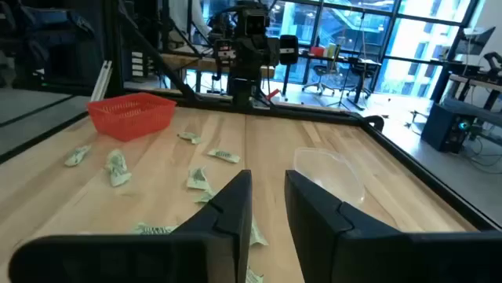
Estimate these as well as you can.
gripper tip distance to the red basket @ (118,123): 17.7 inches.
